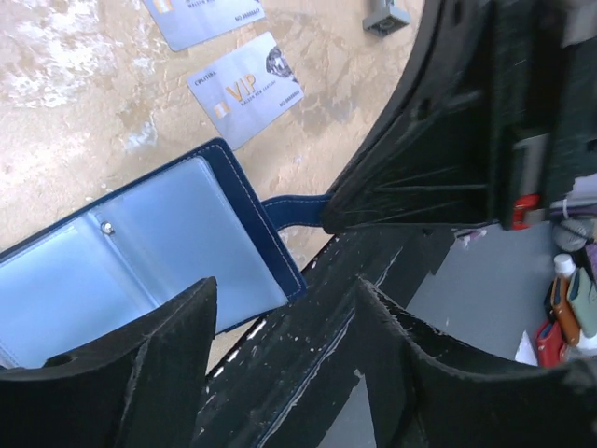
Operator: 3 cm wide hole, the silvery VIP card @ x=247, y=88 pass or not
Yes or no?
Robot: No
